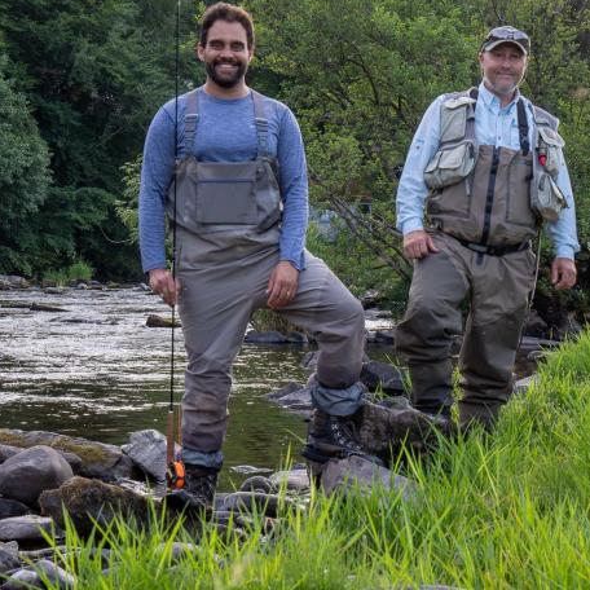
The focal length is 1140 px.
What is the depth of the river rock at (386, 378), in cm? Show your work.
Endpoints: (361, 377), (403, 378)
True size: about 29.9 cm
Size in pixels = sqrt((403 - 361)^2 + (378 - 377)^2) = 42 px
Distance from the camera = focal length * true size / size in pixels = 1140 * 29.9 / 42 = 811.6 cm
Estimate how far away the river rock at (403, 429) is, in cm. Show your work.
Endpoints: (359, 429), (448, 429)
True size: about 37.5 cm
Size in pixels = 448 - 359 = 89 px
Distance from the camera = focal length * true size / size in pixels = 1140 * 37.5 / 89 = 480.3 cm
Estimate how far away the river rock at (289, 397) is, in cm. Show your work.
Endpoints: (267, 399), (311, 399)
True size: about 32.5 cm
Size in pixels = 311 - 267 = 44 px
Distance from the camera = focal length * true size / size in pixels = 1140 * 32.5 / 44 = 842.0 cm
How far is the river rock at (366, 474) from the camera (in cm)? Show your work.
Endpoints: (318, 482), (414, 487)
True size: about 36.1 cm
Size in pixels = sqrt((414 - 318)^2 + (487 - 482)^2) = 96 px
Distance from the camera = focal length * true size / size in pixels = 1140 * 36.1 / 96 = 428.7 cm
